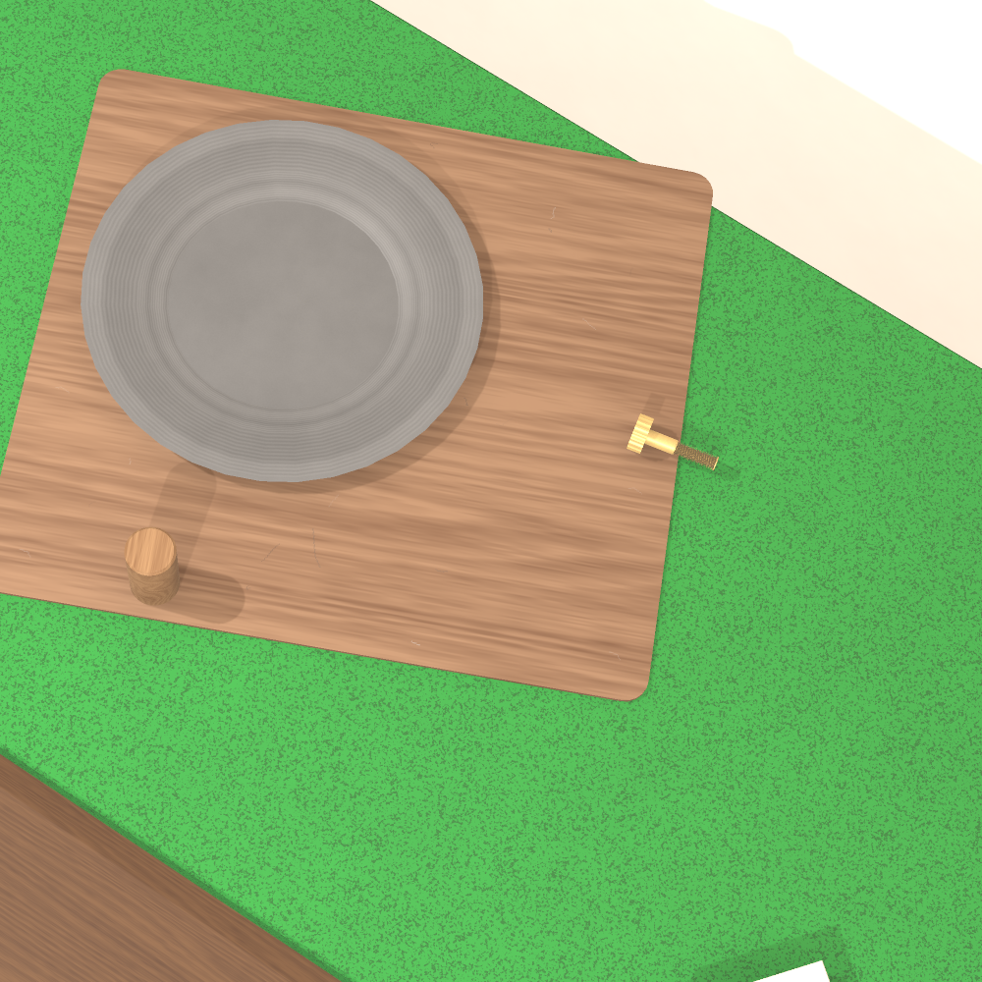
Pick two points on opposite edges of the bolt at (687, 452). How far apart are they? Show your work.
Real span ≈ 5.6 cm
Edge pixels: (634, 431), (716, 464)
Span in the image = √((716 - 634)² + (464 - 431)²) = 88 px
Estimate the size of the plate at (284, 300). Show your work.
Real span ≈ 25.4 cm
Edge pixels: (81, 300), (482, 300)
Span in the image = 482 - 81 = 401 px
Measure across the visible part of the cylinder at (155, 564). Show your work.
Real span ≈ 3.0 cm
Edge pixels: (126, 569), (177, 562)
Span in the image = √((177 - 126)² + (569 - 562)²) = 51 px
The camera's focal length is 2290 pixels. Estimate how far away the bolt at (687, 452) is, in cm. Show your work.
Distance = focal length · real span / span in the image = 2290 · 5.6 / 88 = 145.7 cm
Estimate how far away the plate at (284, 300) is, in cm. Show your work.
Distance = focal length · real span / span in the image = 2290 · 25.4 / 401 = 145.1 cm
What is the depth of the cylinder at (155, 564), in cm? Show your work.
Distance = focal length · real span / span in the image = 2290 · 3.0 / 51 = 134.7 cm
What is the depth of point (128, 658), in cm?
137.9
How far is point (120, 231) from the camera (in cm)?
146.3
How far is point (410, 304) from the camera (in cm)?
147.1
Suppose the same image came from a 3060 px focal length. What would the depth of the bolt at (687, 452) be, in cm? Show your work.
Distance = focal length · real span / span in the image = 3060 · 5.6 / 88 = 194.7 cm
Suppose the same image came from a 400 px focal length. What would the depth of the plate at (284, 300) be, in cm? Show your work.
Distance = focal length · real span / span in the image = 400 · 25.4 / 401 = 25.3 cm
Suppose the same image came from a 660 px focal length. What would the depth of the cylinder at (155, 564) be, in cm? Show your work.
Distance = focal length · real span / span in the image = 660 · 3.0 / 51 = 38.8 cm
